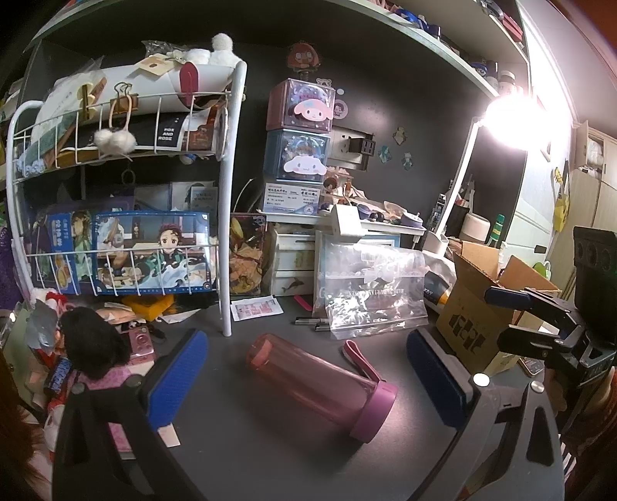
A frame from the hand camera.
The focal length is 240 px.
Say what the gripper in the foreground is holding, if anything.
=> Nothing; its jaws are open.
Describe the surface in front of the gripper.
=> It is a smooth, dark grey desktop with clutter around its edges.
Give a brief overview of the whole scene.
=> A translucent pink bottle with a wrist strap lies on its side on a cluttered desk, between the open jaws of a gripper. A white wire rack full of packages and trinkets stands on the left, with stacked character-themed boxes and a clear plastic bag further back. On the right are a bright lamp, an open cardboard box and part of another black gripper-like device.
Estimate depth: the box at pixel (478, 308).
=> about 31.9 cm
